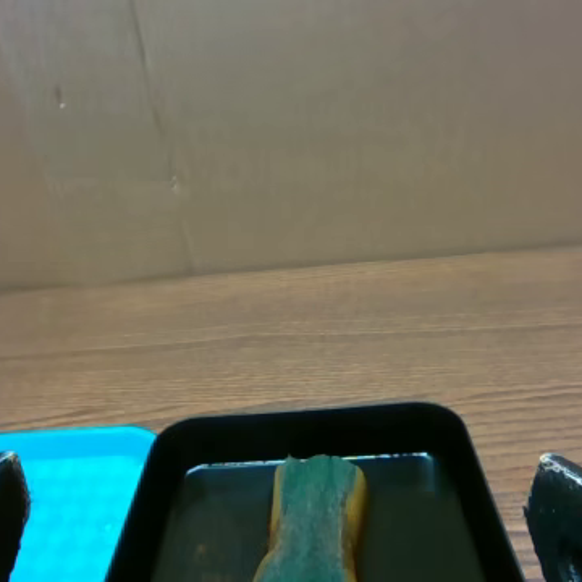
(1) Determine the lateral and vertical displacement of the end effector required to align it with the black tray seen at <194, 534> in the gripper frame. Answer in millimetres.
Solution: Move 48 mm left and 187 mm down.
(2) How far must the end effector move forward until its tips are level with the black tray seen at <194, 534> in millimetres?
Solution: 147 mm from the fingertips.
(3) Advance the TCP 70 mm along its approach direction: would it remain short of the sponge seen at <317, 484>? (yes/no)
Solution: yes
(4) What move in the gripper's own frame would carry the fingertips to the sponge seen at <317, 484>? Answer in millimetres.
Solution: The gripper should go 23 mm right, 152 mm down and 152 mm forward.
